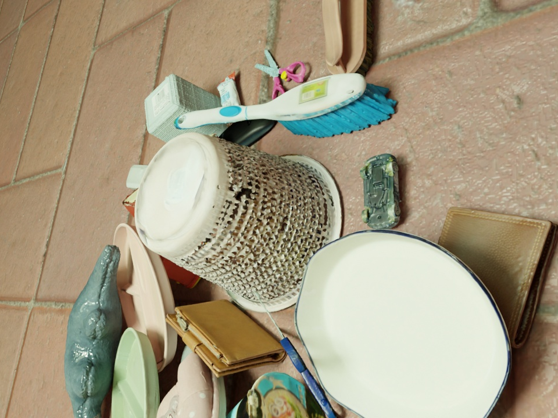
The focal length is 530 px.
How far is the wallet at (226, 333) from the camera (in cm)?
68.3
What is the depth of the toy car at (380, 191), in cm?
61.6
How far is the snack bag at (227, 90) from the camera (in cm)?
88.4
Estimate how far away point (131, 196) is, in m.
0.768
